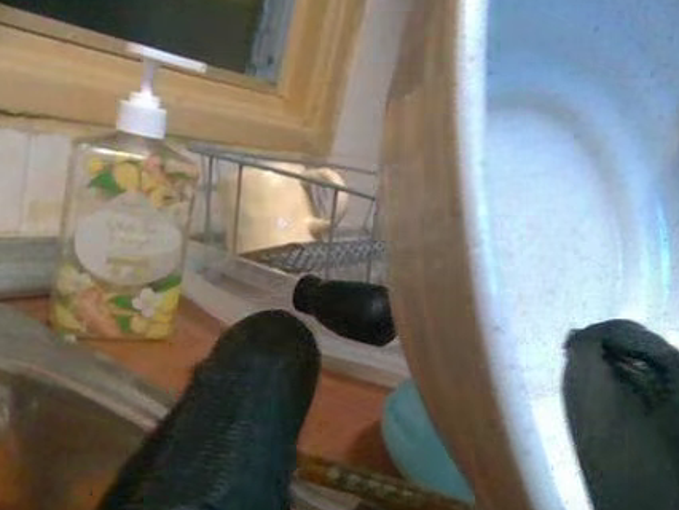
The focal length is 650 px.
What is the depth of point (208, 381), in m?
0.079
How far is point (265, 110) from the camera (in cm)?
71.2
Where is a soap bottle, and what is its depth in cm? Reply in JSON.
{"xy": [118, 251], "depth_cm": 39.6}
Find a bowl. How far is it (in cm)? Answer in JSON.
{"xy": [627, 260], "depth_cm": 17.1}
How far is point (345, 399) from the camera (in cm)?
42.2
